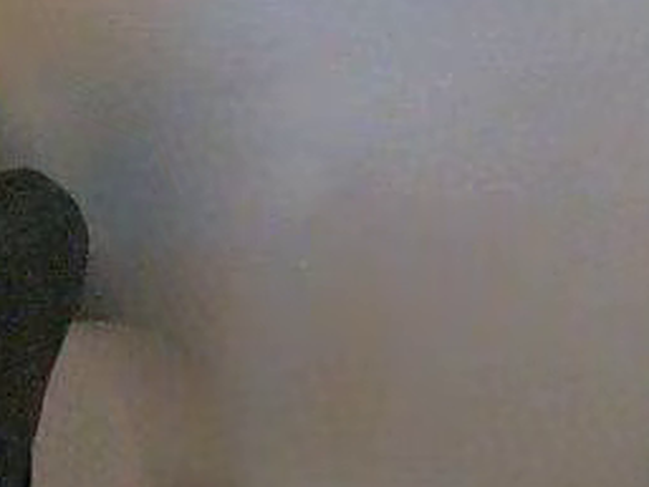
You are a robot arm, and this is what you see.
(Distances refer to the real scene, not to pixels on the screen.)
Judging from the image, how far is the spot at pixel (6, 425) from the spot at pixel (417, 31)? 20.9 centimeters
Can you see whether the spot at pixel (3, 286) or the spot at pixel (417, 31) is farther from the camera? the spot at pixel (417, 31)
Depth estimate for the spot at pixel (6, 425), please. 8.2 centimeters
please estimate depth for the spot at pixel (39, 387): 9.2 centimeters
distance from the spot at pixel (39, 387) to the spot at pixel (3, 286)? 1.4 centimeters
